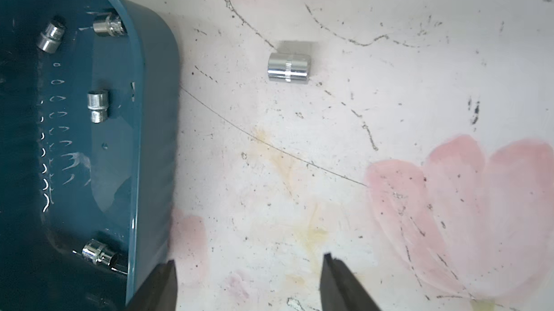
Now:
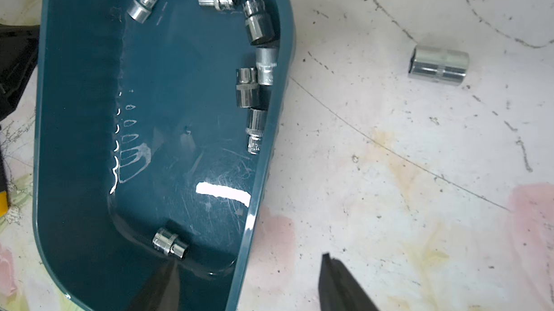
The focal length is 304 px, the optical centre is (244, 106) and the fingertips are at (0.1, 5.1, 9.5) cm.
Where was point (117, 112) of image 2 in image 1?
[41, 136]
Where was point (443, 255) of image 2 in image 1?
[323, 232]
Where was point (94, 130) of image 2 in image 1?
[19, 156]
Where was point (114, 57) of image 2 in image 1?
[31, 86]
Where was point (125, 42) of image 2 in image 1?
[40, 71]
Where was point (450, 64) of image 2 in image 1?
[294, 67]
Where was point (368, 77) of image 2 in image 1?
[245, 83]
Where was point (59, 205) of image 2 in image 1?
out of view
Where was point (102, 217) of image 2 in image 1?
[35, 237]
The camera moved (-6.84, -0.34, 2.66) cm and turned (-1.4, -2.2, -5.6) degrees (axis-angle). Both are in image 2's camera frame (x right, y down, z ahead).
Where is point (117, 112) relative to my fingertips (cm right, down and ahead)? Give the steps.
Match in image 1: (41, 136)
Lens distortion: small
With the camera's turn undone = (41, 136) rotated by (1.4, 2.2, 5.6) degrees = (56, 109)
Disparity in x = 56 - 117 = -61 px
Pixels from centre = 56 - 244 = -188 px
Depth = (focal length * move right - pixels from centre * move ahead) / disparity = (304 * (-6.84) - (-188) * 2.66) / (-61) = (-2079.36 - (-500.08)) / (-61) = -1579.28 / (-61) = 25.9 cm
Right of the camera = (x - centre x) * depth / focal length = (117 - 244) * 25.9 / 304 = -10.8 cm
Down from the camera = (y - centre y) * depth / focal length = (112 - 106) * 25.9 / 304 = 0.5 cm
From the fingertips = (right, down, depth) - fingertips = (-10.8, 0.5, 25.9) - (0.1, 5.1, 9.5) = (-10.9, -4.6, 16.4) cm
Between the fingers? no
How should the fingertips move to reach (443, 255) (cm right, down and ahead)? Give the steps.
Match in image 1: (323, 232)
Lens distortion: small
With the camera's turn undone = (323, 232) rotated by (1.4, 2.2, 5.6) degrees = (322, 232)
Disparity in x = 322 - 443 = -121 px
Pixels from centre = 322 - 244 = 78 px
Depth = (focal length * move right - pixels from centre * move ahead) / disparity = (304 * (-6.84) - 78 * 2.66) / (-121) = (-2079.36 - 207.48) / (-121) = -2286.84 / (-121) = 18.9 cm
Right of the camera: about 12.4 cm
Down from the camera: about 8.7 cm
From the fingertips = (right, down, depth) - fingertips = (12.4, 8.7, 18.9) - (0.1, 5.1, 9.5) = (12.3, 3.6, 9.4) cm
Between the fingers? no
